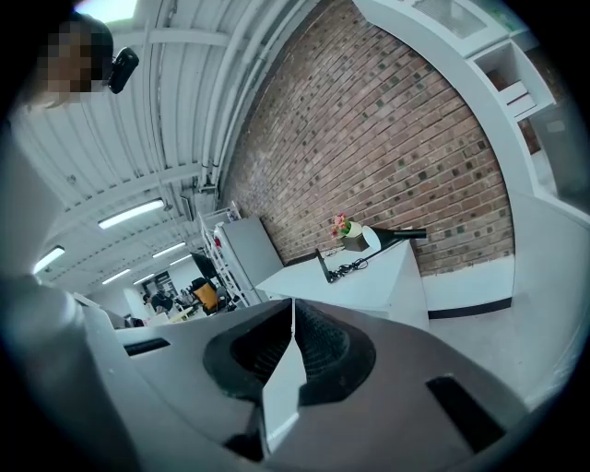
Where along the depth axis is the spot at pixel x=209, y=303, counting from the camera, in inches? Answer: 95.8
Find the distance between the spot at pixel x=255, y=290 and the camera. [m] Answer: 1.529
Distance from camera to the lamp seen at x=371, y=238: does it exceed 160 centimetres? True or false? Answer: false
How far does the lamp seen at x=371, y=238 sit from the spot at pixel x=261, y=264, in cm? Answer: 132.6
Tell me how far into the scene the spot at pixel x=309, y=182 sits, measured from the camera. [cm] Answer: 111.6
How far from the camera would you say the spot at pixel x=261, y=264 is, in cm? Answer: 165.6
